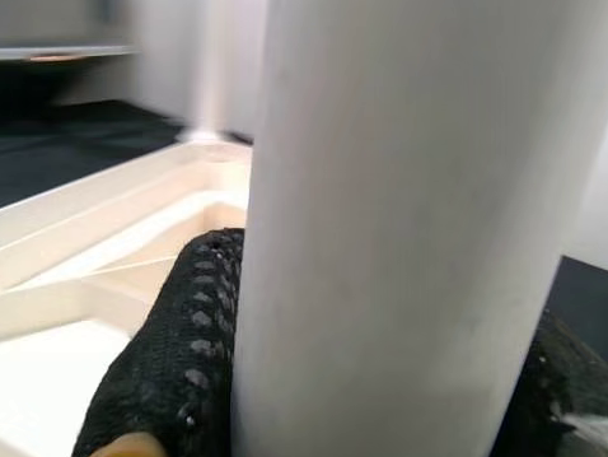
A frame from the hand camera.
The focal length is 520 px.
For this image, determine the depth of the spot at column 536, row 37. (Unit: mm)
Answer: 52 millimetres
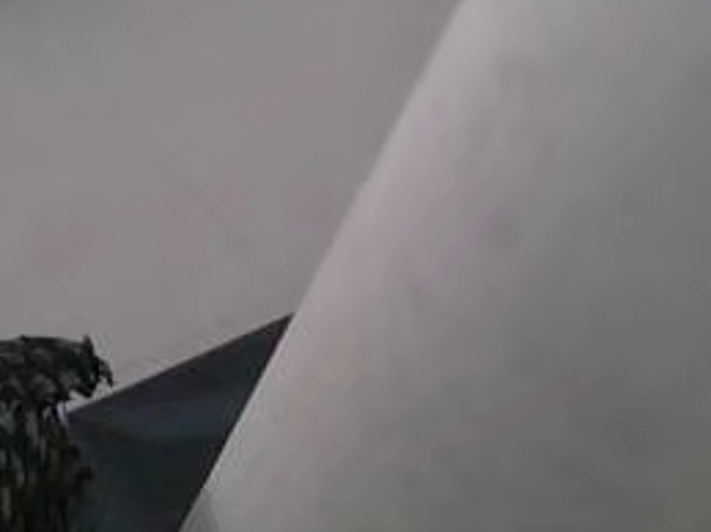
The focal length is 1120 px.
For this image, determine the depth of the spot at column 295, row 527. (Unit: mm)
Answer: 70 millimetres
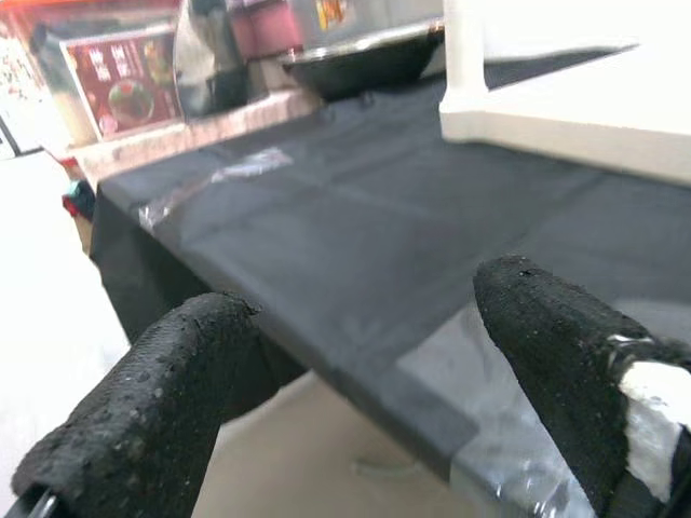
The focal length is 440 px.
For this image, determine the depth of the spot at column 225, row 130. (Unit: mm)
Answer: 1018 millimetres
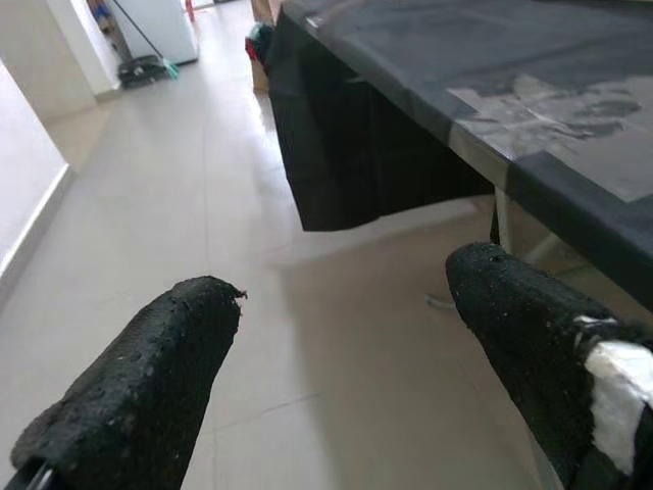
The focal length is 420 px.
For this image, determine the depth of the spot at column 447, row 107. (Unit: mm)
Answer: 282 millimetres
